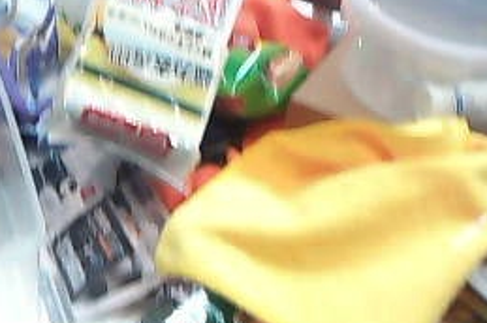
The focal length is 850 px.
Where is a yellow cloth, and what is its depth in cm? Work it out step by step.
Pixel: (343, 230)
Opposite edges: (239, 158), (466, 276)
Size in pixels = sqrt((466 - 239)^2 + (276 - 158)^2) = 256 px
True size ≈ 17.0 cm
Depth = focal length * true size / size in pixels = 850 * 17.0 / 256 = 56.4 cm
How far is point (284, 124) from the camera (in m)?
0.665
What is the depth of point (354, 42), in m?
0.642
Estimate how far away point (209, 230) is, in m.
0.560
